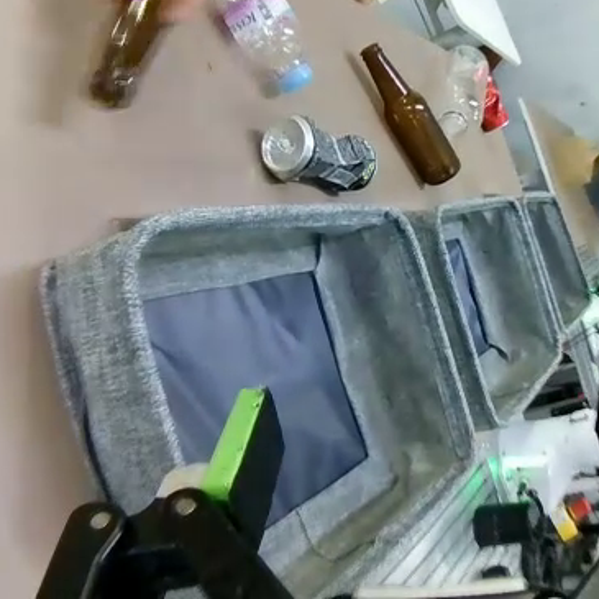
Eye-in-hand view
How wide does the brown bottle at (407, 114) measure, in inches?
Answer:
~2.0in.
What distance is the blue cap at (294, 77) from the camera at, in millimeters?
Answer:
~505mm.
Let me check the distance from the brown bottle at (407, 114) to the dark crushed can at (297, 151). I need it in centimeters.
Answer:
~26.0cm.
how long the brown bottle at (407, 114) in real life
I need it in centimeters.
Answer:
~19.1cm.
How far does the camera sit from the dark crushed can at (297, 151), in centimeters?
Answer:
~46.6cm.
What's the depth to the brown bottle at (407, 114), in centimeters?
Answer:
~69.1cm.
